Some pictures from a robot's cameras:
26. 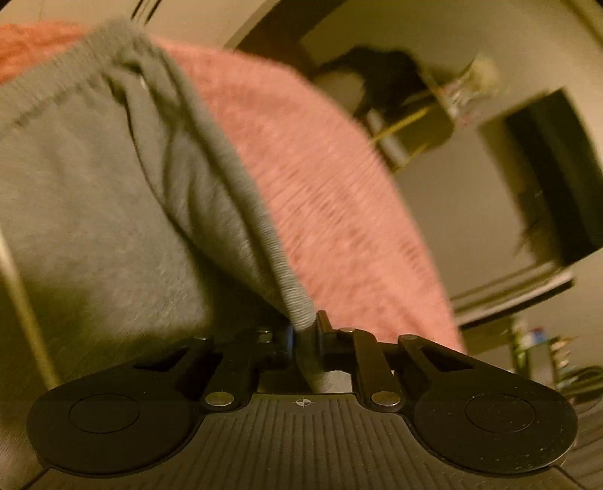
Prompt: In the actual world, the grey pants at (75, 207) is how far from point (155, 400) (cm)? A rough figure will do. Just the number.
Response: 13

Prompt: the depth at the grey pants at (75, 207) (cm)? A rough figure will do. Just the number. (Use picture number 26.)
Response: 12

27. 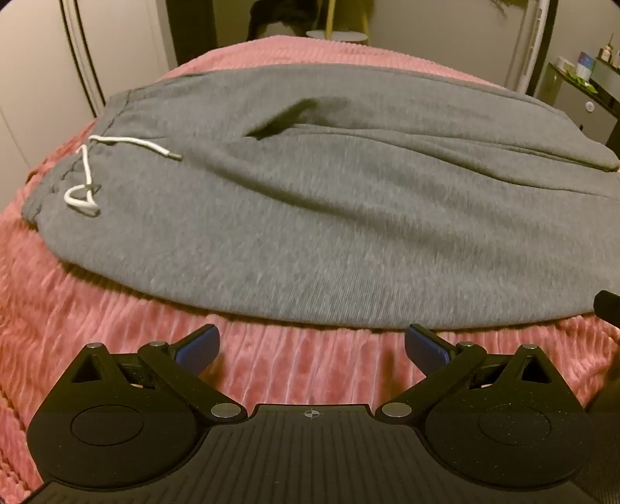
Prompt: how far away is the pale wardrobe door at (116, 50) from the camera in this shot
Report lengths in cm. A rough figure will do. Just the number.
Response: 78

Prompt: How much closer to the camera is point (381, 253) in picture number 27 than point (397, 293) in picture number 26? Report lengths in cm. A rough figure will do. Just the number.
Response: 16

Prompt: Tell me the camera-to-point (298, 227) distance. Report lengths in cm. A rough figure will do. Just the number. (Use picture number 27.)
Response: 22

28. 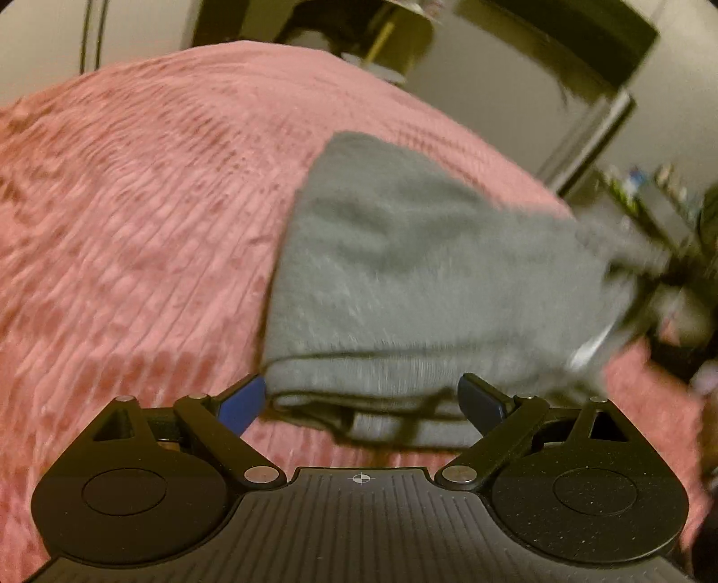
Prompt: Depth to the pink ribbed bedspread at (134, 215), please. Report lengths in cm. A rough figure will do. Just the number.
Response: 21

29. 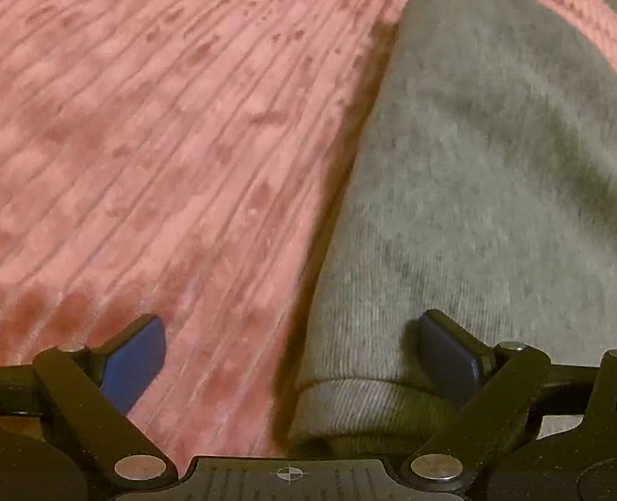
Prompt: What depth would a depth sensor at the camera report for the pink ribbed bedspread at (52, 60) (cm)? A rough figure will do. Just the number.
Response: 19

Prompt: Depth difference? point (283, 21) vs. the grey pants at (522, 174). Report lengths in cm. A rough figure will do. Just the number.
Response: 8

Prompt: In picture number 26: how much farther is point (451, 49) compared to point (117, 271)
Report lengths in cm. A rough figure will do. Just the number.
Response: 114

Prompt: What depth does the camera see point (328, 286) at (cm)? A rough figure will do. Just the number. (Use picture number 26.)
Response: 27

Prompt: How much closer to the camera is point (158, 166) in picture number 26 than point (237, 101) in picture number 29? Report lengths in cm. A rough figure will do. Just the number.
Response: 5

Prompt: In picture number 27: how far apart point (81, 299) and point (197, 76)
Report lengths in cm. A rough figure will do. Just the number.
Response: 44

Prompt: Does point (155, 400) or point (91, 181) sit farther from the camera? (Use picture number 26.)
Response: point (91, 181)

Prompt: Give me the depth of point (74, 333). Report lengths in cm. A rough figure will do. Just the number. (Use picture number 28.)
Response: 15

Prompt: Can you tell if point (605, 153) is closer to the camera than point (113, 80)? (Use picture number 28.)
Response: no

